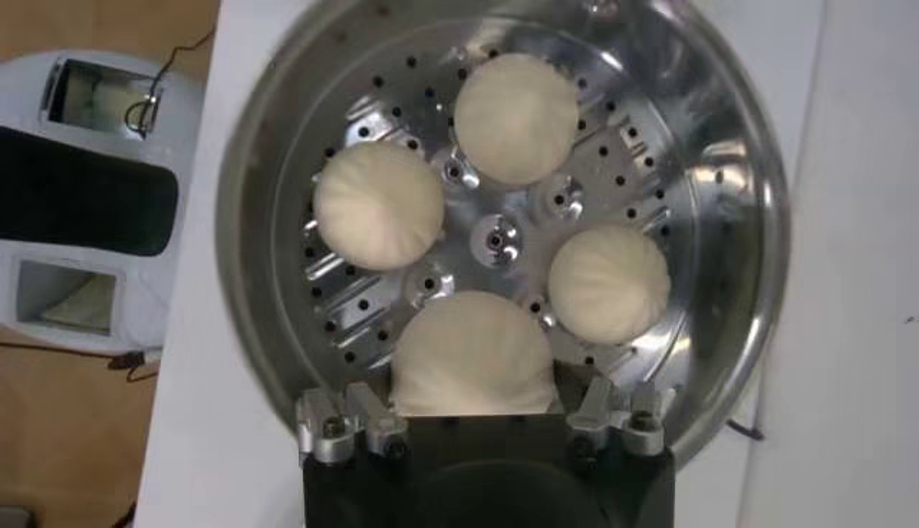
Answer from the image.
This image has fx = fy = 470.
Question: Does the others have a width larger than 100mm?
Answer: nope

